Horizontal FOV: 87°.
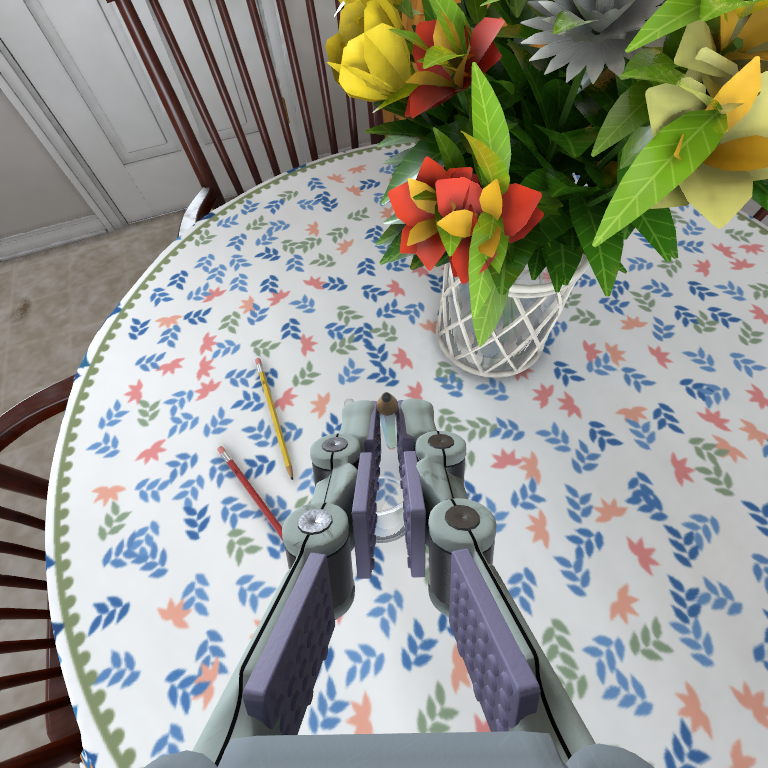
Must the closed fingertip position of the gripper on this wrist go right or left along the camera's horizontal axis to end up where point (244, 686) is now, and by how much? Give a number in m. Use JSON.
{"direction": "left", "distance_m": 0.023}

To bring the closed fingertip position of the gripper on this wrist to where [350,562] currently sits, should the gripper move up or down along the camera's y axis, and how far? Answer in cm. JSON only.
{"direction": "down", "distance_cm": 1.9}

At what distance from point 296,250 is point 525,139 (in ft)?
1.404

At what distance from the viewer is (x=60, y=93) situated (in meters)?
1.425

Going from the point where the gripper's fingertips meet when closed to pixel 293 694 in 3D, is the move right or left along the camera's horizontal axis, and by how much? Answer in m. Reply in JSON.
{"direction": "left", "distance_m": 0.017}

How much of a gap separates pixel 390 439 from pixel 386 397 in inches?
3.86

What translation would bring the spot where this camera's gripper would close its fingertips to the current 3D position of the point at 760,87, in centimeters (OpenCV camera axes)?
(14.2, -13.6, 1.7)

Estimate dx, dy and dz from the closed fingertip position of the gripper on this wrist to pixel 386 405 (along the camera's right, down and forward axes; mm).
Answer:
(-1, -16, -7)

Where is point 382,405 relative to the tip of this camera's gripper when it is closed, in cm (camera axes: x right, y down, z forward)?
(-0.2, -1.6, -0.6)

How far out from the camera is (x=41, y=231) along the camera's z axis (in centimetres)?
174.7

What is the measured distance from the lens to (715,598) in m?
0.385

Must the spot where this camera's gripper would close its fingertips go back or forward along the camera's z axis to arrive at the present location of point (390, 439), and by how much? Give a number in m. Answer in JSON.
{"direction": "forward", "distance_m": 0.082}

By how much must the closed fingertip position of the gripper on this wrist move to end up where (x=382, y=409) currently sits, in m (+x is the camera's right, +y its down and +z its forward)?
(-0.002, -0.014, -0.002)

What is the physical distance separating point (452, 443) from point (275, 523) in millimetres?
362

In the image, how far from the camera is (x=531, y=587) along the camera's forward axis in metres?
0.396

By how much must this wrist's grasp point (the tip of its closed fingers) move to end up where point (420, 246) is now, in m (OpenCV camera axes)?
(0.023, -0.115, 0.134)

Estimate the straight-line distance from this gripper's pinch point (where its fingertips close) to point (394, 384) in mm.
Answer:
378

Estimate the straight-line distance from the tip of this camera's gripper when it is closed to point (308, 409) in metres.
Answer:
0.376

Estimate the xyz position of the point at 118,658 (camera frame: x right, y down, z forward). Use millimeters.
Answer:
(-247, 256, 379)

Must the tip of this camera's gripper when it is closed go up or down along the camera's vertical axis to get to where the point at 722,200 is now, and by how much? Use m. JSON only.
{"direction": "up", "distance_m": 0.099}
